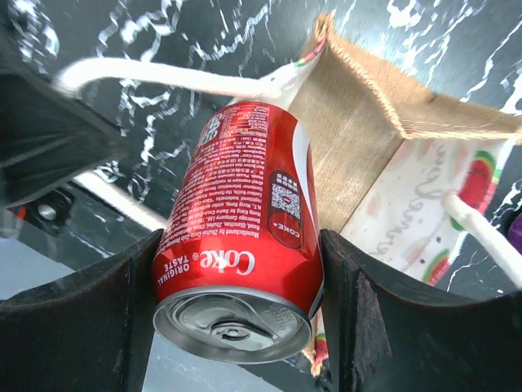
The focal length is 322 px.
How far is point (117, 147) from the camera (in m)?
0.197
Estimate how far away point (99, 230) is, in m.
0.413
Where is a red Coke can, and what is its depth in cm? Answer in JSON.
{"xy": [242, 214], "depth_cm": 11.1}
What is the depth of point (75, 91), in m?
0.160
